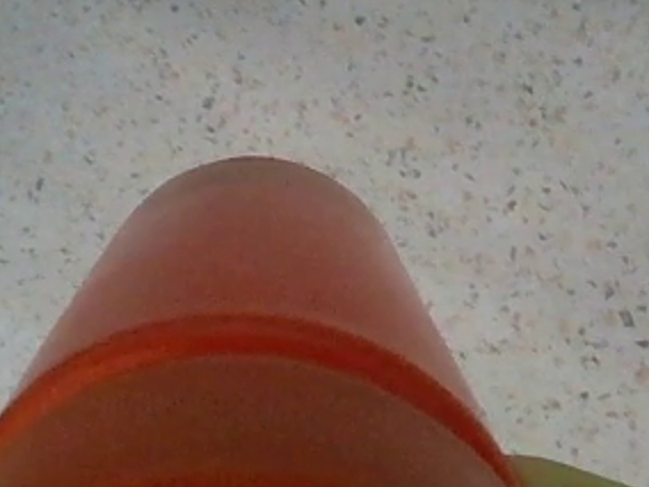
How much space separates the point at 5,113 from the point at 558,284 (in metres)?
0.230

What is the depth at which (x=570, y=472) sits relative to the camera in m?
0.093

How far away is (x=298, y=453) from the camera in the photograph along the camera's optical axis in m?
0.059

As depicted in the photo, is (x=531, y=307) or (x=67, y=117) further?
(x=67, y=117)

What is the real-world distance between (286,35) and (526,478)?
0.237m

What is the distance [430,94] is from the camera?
0.930ft

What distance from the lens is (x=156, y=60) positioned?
1.073 feet

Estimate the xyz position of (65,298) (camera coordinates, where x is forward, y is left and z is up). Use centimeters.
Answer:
(34.8, 10.3, -2.2)

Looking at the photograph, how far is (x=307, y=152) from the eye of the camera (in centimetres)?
30.2

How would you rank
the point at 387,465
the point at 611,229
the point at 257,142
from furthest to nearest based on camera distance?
the point at 257,142 > the point at 611,229 > the point at 387,465

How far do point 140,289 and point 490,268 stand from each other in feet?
0.668

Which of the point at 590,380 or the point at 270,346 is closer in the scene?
the point at 270,346

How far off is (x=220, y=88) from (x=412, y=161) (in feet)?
0.251

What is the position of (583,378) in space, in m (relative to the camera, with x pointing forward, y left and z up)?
(0.267, -0.073, -0.038)

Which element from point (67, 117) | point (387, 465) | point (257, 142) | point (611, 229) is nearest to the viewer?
point (387, 465)

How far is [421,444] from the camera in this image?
65 millimetres

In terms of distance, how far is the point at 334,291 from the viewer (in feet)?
0.287

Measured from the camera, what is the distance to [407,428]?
2.60 inches

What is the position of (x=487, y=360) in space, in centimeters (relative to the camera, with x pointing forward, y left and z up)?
(27.8, -4.8, -3.4)

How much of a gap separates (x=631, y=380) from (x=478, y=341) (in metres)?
0.043

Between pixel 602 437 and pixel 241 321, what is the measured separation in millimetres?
214

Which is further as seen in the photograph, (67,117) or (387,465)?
(67,117)

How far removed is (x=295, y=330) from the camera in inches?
2.92
